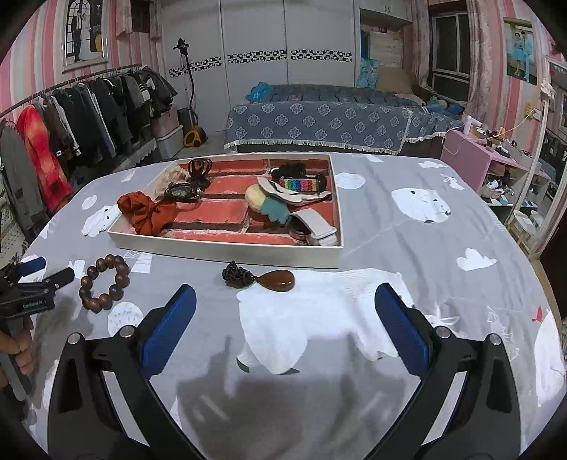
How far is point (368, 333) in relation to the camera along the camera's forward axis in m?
0.17

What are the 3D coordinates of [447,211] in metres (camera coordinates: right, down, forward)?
(0.268, -0.022, 0.284)

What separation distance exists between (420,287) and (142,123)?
2.45 m

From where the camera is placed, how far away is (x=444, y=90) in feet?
6.44

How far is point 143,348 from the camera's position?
55mm

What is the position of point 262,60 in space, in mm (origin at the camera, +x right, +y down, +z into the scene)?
(-304, -2399, 2513)

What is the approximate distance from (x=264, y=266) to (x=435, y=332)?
197 mm

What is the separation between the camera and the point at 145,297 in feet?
0.68

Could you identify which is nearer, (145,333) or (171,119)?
(145,333)

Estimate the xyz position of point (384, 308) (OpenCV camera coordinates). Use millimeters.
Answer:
(49, 40, 93)

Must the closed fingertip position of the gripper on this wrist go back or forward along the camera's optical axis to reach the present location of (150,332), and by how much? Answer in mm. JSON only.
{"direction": "back", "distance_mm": 66}

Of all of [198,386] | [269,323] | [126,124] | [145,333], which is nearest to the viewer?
[145,333]

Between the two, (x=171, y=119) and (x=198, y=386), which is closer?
(x=198, y=386)

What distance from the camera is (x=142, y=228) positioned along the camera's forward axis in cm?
27.3

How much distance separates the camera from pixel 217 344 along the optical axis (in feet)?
0.56

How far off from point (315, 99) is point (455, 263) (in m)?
2.58

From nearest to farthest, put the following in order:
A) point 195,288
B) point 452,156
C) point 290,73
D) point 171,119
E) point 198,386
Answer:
1. point 198,386
2. point 195,288
3. point 452,156
4. point 171,119
5. point 290,73

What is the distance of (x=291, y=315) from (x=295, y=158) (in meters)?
0.29

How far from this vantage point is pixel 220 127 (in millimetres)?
3158

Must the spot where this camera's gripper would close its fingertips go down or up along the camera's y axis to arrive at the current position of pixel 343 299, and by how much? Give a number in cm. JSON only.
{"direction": "down", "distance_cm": 3.6}

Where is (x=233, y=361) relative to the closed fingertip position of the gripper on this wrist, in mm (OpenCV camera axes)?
(-43, 81, 28)

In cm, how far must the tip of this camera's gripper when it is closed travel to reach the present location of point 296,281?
9.6

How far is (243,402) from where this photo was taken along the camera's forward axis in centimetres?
12.8

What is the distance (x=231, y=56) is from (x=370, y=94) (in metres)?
2.06

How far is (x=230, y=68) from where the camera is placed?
257.7cm

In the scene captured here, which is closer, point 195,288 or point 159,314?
point 159,314

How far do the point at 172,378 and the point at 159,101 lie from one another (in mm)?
2603
